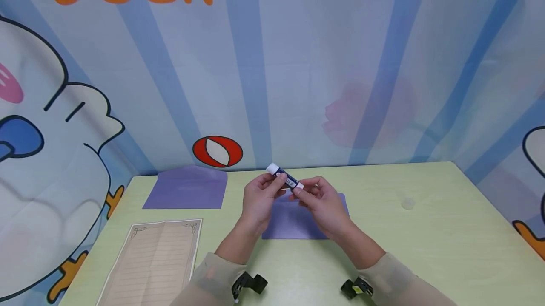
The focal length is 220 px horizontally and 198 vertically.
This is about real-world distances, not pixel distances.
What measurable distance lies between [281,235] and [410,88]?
47.4cm

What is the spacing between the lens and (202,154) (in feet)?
2.112

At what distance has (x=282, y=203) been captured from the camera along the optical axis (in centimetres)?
59.5

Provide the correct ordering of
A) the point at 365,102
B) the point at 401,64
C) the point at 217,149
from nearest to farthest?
1. the point at 401,64
2. the point at 365,102
3. the point at 217,149

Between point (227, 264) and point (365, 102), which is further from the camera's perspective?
point (365, 102)

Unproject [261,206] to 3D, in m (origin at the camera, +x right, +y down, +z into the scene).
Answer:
(-0.021, 0.110, 0.413)

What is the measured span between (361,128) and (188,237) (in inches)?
20.74

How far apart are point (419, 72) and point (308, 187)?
356mm

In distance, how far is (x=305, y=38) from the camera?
1.339 feet

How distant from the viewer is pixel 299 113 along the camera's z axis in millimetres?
550

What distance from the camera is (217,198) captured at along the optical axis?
2.028 feet

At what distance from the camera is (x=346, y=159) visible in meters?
0.677

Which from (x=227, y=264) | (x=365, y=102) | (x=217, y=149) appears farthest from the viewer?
(x=217, y=149)

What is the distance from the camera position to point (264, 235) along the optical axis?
0.532 meters

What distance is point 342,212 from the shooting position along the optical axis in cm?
41.4

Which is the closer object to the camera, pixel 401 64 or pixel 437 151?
pixel 401 64

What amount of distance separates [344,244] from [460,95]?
462 millimetres

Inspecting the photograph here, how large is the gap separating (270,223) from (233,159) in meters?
0.238

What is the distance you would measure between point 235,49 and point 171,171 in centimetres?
43.9

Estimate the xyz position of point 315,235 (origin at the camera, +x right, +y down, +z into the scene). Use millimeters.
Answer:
(100, 214, 520)

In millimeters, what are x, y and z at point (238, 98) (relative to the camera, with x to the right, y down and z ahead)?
(-79, -139, 502)

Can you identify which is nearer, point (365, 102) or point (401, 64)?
point (401, 64)

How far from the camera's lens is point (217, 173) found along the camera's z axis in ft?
2.177
